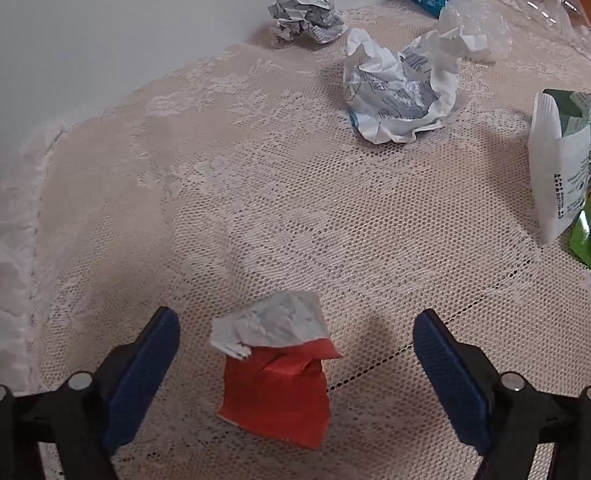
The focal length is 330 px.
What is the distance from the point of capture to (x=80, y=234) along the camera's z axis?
0.186 metres

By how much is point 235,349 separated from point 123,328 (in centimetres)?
8.7

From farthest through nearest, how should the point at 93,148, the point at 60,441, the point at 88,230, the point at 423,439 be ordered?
1. the point at 93,148
2. the point at 88,230
3. the point at 423,439
4. the point at 60,441

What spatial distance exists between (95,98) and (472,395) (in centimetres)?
34.4

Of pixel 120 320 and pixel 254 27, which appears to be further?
pixel 254 27

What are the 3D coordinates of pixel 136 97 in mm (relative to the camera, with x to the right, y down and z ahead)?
(-145, -129, 256)

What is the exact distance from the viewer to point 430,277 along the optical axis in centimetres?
14.1

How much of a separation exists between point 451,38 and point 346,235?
0.128 meters

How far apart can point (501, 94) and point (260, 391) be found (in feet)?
0.806

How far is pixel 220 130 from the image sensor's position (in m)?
0.210

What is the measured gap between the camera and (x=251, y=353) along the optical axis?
0.100m

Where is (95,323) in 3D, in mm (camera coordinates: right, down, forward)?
(-109, 46, 153)

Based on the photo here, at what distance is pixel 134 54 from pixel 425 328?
12.01 inches

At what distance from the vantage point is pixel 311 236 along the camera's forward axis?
0.161 m

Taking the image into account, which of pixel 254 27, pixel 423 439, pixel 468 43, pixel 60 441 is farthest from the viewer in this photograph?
pixel 254 27

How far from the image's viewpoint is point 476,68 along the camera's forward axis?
213 millimetres

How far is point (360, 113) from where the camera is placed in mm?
192

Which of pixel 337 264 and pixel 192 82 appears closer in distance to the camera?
pixel 337 264

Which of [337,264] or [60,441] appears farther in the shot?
[337,264]

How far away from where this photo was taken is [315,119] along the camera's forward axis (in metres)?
0.202

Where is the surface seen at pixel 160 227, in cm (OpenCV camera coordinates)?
(-7.7, -0.7, 17.8)

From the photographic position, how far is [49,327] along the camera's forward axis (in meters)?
0.155

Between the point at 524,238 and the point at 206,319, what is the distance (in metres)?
0.163
